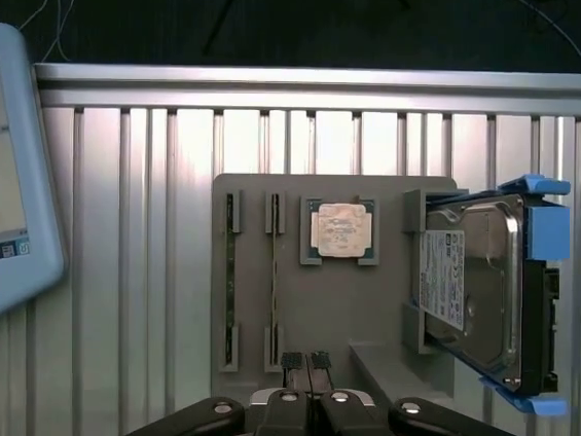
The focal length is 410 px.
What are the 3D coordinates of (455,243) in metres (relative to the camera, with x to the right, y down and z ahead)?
(0.106, 0.016, 0.263)

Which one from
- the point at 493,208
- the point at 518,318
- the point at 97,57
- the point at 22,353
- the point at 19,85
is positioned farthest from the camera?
the point at 97,57

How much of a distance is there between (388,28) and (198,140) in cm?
105.3

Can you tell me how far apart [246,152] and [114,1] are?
1128 mm

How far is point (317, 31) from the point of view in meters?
1.191

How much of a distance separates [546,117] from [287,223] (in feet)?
0.819

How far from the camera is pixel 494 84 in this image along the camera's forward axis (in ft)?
1.189

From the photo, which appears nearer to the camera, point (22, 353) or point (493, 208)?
point (493, 208)

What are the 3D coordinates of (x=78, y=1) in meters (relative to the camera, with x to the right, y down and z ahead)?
(-0.626, -0.640, 1.188)

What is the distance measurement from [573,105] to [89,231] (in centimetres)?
43.7

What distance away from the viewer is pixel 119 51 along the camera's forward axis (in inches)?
46.26

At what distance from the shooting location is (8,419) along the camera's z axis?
0.331m

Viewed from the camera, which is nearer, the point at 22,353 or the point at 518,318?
the point at 518,318

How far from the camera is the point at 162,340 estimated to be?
13.33 inches

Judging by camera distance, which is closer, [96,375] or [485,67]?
[96,375]

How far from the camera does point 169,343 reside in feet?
1.112

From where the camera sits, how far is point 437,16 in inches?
48.00

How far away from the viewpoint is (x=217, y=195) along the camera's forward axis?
341 millimetres

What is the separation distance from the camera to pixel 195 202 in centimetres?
34.5

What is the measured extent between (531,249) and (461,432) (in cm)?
13.4

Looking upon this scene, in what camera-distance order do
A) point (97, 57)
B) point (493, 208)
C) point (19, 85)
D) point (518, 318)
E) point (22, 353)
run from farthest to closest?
point (97, 57) > point (22, 353) > point (19, 85) > point (493, 208) > point (518, 318)

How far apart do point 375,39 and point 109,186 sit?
1.070 metres

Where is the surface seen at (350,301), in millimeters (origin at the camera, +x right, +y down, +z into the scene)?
(50, 71, 341)
